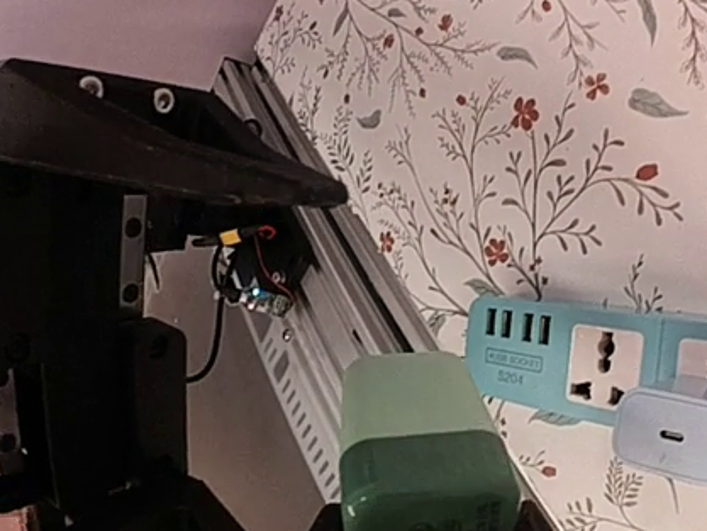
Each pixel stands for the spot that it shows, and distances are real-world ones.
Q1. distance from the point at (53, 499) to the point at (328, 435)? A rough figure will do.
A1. Straight line: 29 cm.

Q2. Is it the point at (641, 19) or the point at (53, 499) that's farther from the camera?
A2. The point at (641, 19), it's more distant.

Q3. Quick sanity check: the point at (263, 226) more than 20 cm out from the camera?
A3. Yep.

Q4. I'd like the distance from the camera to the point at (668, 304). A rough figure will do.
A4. The camera is 23 cm from the point at (668, 304).

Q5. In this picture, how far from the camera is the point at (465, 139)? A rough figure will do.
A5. That's 33 cm.

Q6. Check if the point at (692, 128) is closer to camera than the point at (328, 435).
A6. Yep.

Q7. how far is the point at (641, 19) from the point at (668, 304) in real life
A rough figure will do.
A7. Approximately 14 cm.

